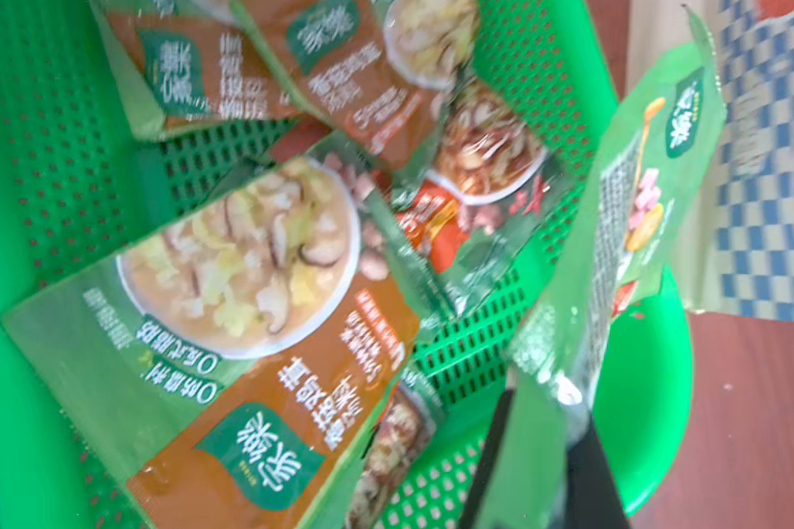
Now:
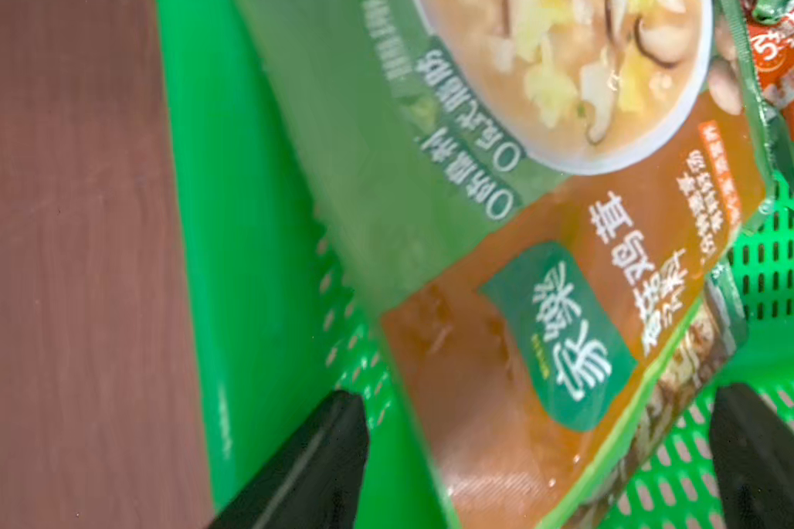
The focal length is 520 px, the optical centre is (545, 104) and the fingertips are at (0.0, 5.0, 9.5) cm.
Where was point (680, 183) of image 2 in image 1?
[342, 336]
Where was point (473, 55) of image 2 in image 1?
[174, 315]
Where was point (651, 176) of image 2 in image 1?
[321, 338]
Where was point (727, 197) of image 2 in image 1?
[381, 332]
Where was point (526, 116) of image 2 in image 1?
[218, 335]
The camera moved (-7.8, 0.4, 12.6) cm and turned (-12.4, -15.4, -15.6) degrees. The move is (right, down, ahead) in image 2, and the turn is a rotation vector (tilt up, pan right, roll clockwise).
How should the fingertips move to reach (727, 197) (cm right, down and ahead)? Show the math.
In image 1: (381, 332)
Lens distortion: small
Without the rotation = (381, 332) rotated by (12.4, 15.4, 15.6) degrees = (496, 172)
Shift in x = 496 - 727 = -231 px
Pixels from centre = 496 - 545 = -49 px
Depth = (focal length × move right - pixels from centre × move ahead) / shift = (520 × (-7.8) - (-49) × 12.6) / (-231) = (-4056 - (-617.4)) / (-231) = -3438.6 / (-231) = 14.9 cm
Right of the camera ≈ 5.2 cm
Down from the camera ≈ 2.5 cm
From the fingertips = (right, down, depth) - fingertips = (5.2, 2.5, 14.9) - (0.0, 5.0, 9.5) = (5.2, -2.5, 5.4) cm
Between the fingers? no
